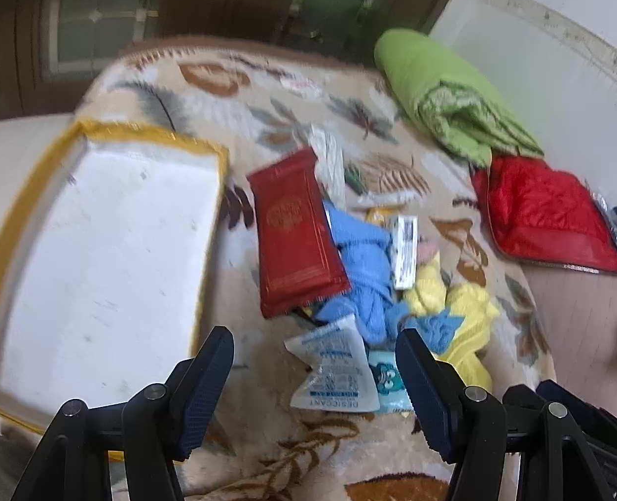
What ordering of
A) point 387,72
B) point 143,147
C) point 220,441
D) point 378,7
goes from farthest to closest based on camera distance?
point 378,7
point 387,72
point 143,147
point 220,441

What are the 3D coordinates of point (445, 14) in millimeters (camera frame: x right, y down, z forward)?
(523, -924, 822)

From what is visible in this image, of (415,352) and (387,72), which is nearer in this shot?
(415,352)

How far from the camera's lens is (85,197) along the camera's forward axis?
0.257 m

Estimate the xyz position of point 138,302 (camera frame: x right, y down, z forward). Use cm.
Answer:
(-14.2, 4.2, 22.3)

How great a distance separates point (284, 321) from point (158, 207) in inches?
6.82

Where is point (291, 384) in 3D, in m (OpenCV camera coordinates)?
(-0.015, 0.110, 0.233)

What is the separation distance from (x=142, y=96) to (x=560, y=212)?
74.4cm

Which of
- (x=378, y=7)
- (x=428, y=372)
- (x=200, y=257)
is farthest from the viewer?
(x=378, y=7)

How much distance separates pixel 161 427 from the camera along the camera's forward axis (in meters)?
0.060

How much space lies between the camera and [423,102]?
1.560 feet

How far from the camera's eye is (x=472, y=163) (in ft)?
1.788

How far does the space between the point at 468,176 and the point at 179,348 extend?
1.901 ft

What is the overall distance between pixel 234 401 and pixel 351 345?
0.332ft

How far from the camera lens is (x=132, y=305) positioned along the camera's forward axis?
0.719 feet

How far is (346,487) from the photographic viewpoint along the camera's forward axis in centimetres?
18.2

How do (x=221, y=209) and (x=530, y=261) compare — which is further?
(x=530, y=261)

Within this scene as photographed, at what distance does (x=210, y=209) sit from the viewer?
30.5 cm

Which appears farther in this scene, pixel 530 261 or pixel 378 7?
pixel 378 7

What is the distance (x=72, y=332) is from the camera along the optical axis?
0.184 metres

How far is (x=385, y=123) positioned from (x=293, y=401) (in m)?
0.603

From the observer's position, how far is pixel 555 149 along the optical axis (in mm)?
597

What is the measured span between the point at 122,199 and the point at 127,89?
32.1cm
